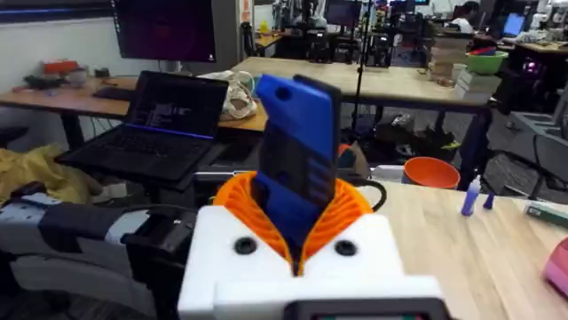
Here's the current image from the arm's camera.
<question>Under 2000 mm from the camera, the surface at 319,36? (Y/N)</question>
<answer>N</answer>
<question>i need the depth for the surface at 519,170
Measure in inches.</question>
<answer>96.3 in</answer>
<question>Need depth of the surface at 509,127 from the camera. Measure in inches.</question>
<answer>126.2 in</answer>
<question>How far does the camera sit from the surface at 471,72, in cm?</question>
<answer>184.7 cm</answer>
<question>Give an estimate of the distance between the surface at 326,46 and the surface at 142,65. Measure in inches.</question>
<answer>57.5 in</answer>
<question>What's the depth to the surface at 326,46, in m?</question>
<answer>2.670 m</answer>
